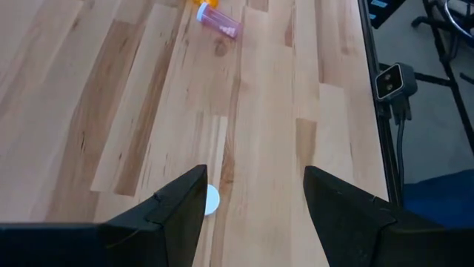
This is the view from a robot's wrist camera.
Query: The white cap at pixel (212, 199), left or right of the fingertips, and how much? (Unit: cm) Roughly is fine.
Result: left by 3
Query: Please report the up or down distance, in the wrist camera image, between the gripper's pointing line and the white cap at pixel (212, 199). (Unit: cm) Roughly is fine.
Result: down by 7
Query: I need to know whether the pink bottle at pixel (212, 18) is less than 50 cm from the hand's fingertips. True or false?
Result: true
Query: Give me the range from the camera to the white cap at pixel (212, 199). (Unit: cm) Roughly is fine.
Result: 21
